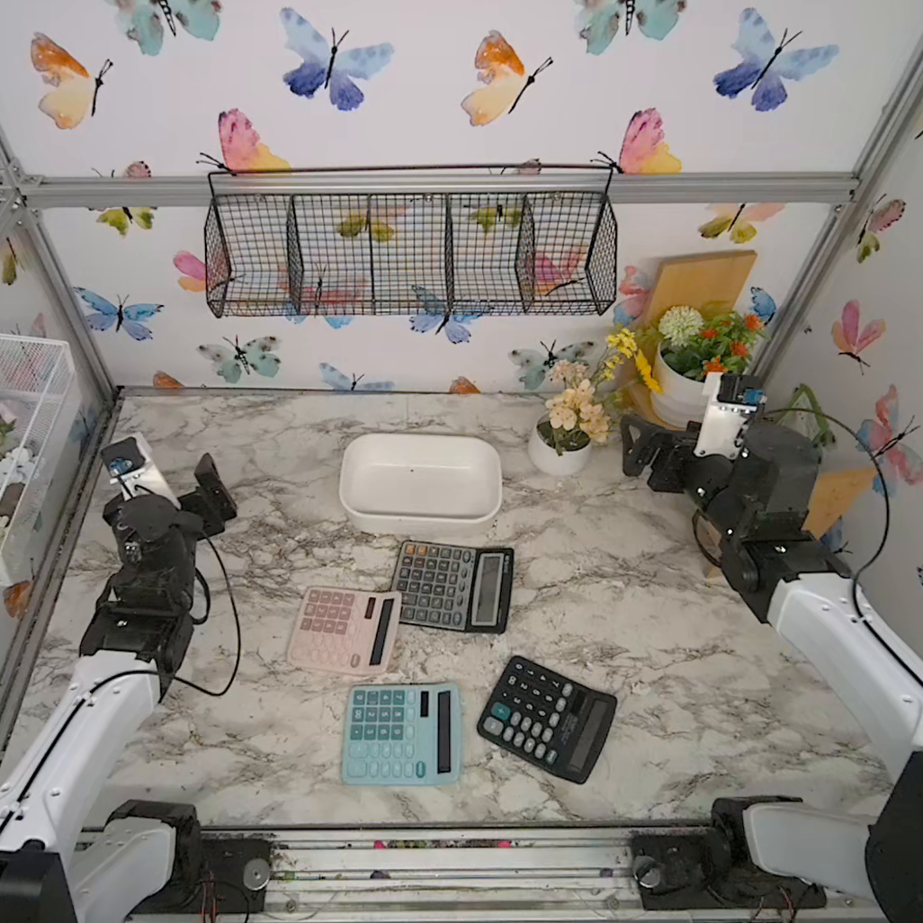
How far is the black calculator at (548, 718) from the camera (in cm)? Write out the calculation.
True size ≈ 10.9 cm
Opposite edges: (528, 757), (567, 678)
Apparent size = √((567 - 528)² + (757 - 678)²) = 88 px
Focal length ≈ 680 px
Depth = focal length × true size / apparent size = 680 × 10.9 / 88 = 84.2 cm
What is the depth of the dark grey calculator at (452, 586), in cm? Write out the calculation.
True size ≈ 12.6 cm
Opposite edges: (449, 627), (454, 544)
Apparent size = √((454 - 449)² + (627 - 544)²) = 83 px
Depth = focal length × true size / apparent size = 680 × 12.6 / 83 = 103.2 cm
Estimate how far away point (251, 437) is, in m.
1.172
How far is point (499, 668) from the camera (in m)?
0.902
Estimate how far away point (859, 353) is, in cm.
99.1
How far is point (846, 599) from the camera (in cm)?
55.1
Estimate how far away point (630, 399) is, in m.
1.121
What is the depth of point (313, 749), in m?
0.843
